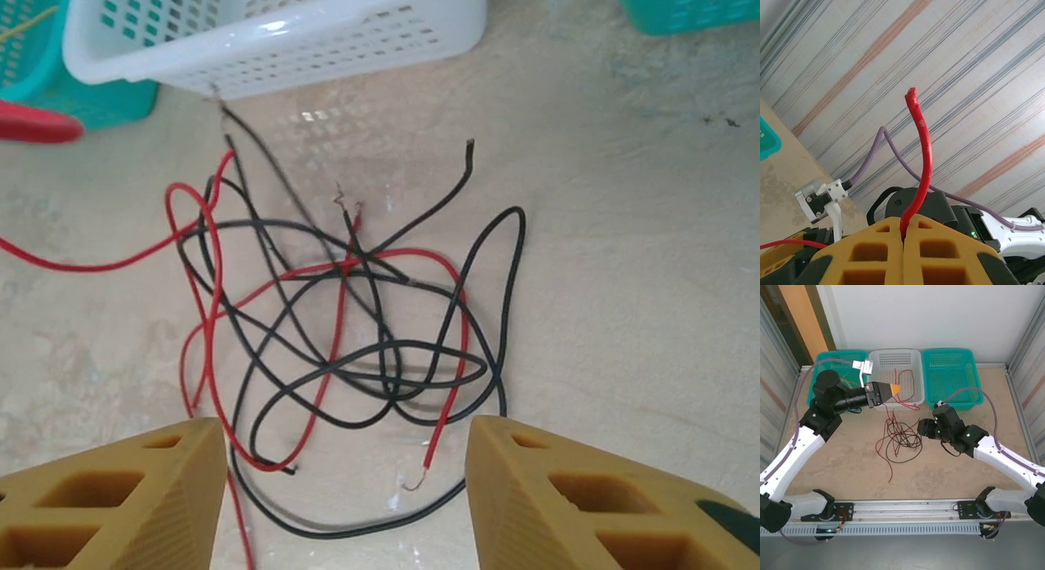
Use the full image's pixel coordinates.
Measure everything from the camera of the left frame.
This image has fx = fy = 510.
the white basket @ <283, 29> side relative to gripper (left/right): left
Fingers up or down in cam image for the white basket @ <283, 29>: up
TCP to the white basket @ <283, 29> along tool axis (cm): 17.5
